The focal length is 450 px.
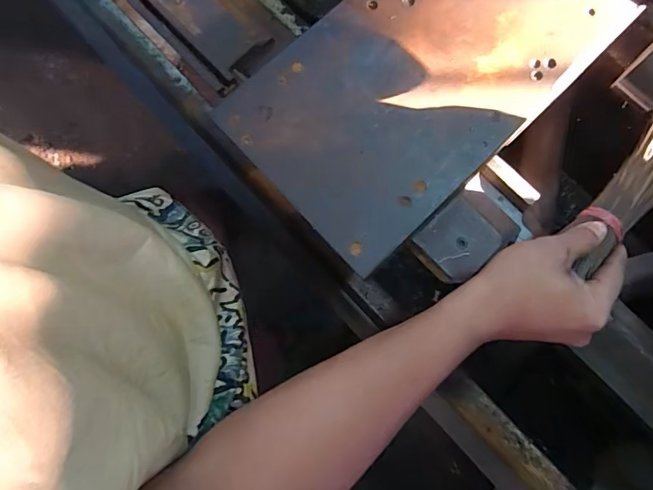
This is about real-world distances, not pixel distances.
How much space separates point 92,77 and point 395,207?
1592 mm

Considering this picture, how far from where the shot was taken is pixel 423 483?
1.192m

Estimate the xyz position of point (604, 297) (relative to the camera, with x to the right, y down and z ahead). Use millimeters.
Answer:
(199, 37, 309)

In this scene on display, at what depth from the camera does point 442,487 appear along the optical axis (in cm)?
117.4

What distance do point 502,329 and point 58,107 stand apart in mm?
1759

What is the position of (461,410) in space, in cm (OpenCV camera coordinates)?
(17.6, 20.6, 59.4)

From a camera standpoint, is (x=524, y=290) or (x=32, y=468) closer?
(x=32, y=468)

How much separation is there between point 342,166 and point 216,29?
21.8cm

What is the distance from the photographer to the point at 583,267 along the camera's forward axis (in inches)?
13.09

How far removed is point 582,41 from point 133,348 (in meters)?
0.473

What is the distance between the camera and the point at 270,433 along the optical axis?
1.152ft

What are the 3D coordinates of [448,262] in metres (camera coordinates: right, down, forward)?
(0.123, 0.016, 0.445)

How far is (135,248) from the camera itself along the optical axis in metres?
0.352

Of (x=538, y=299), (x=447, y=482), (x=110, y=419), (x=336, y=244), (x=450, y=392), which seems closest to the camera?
(x=110, y=419)

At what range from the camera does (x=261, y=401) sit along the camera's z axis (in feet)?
1.205

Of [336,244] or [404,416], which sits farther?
[336,244]

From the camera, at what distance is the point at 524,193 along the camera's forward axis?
48.7 cm

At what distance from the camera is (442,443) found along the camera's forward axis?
1.210 metres

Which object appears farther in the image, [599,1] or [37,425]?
[599,1]

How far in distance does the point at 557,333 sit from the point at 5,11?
6.339 feet

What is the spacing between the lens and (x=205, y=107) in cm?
70.1

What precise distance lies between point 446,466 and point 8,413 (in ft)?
3.806

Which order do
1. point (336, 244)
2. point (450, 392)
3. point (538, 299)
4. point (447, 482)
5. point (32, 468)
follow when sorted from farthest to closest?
point (447, 482), point (450, 392), point (336, 244), point (538, 299), point (32, 468)
